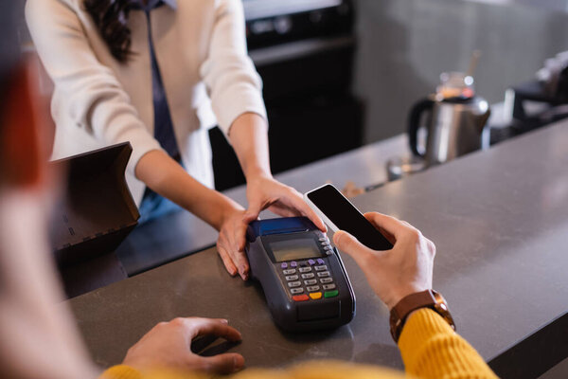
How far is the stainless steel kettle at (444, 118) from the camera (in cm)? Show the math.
Opposite edges: (444, 72), (444, 162)
Real size ≈ 23.8 cm
Apparent size = 162 − 72 = 90 px
Focal length ≈ 560 px
Distance from the camera = focal length × real size / apparent size = 560 × 23.8 / 90 = 148.1 cm
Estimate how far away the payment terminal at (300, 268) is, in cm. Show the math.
Opposite edges: (300, 216), (300, 332)
Real size ≈ 15.1 cm
Apparent size = 332 − 216 = 116 px
Distance from the camera = focal length × real size / apparent size = 560 × 15.1 / 116 = 72.9 cm
